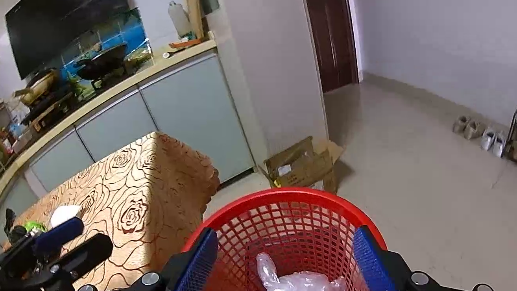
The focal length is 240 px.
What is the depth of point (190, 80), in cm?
95.9
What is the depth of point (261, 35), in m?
0.763
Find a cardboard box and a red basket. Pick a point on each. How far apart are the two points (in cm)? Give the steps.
Cardboard box: at (306, 165), depth ≈ 100.4 cm
Red basket: at (306, 228), depth ≈ 29.2 cm
Gap in the image plane ≈ 11.1 cm
Depth gap = 100.4 - 29.2 = 71.2 cm
Total distance = sqrt(gap in the image plane^2 + depth gap^2) = sqrt(11.1^2 + 71.2^2) = 72.1 cm
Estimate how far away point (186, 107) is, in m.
1.011
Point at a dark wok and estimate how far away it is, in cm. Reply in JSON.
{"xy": [94, 69], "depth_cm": 80.1}
